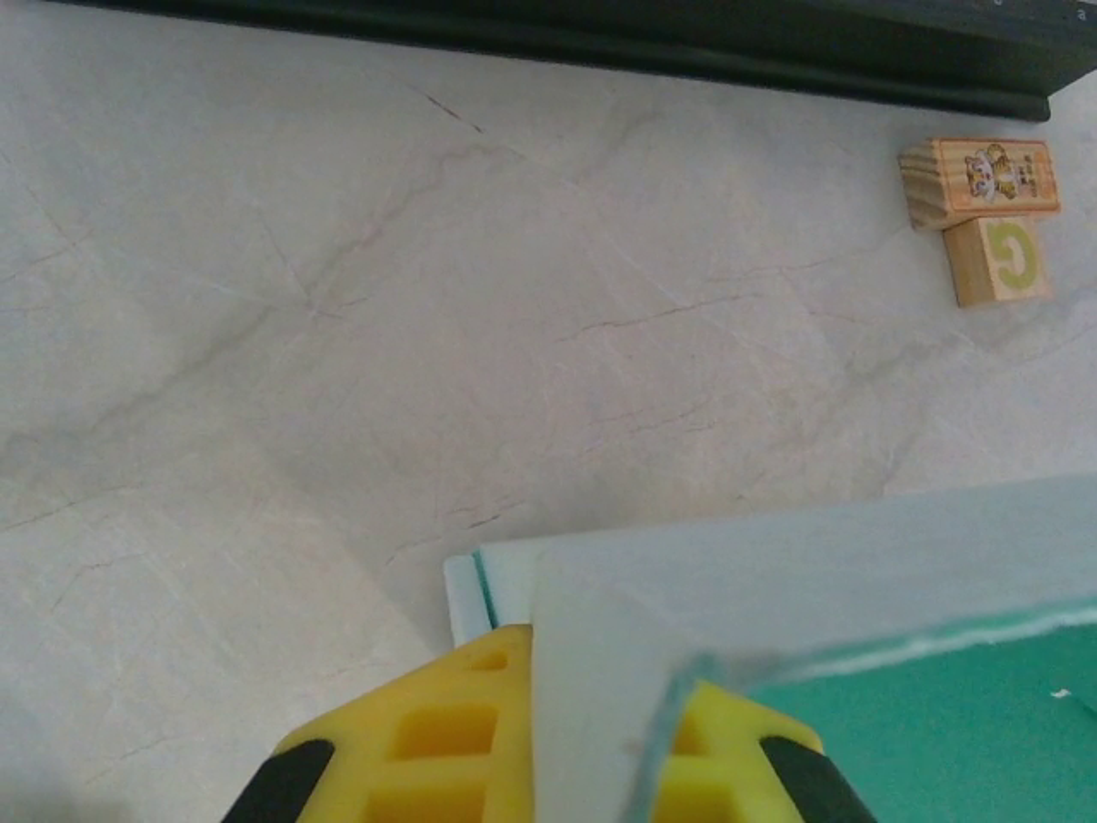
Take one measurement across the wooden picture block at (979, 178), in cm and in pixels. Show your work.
Actual size ≈ 2.7 cm
Edges: (974, 139), (984, 214)
Apparent size = √((984 - 974)² + (214 - 139)²) = 76 px
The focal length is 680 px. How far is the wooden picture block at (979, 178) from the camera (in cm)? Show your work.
Depth = focal length · actual size / apparent size = 680 · 2.7 / 76 = 24.2 cm
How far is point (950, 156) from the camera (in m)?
0.233
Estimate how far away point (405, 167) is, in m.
0.183
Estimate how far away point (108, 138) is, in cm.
16.0
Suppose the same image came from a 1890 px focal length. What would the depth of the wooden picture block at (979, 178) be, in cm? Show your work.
Depth = focal length · actual size / apparent size = 1890 · 2.7 / 76 = 67.1 cm
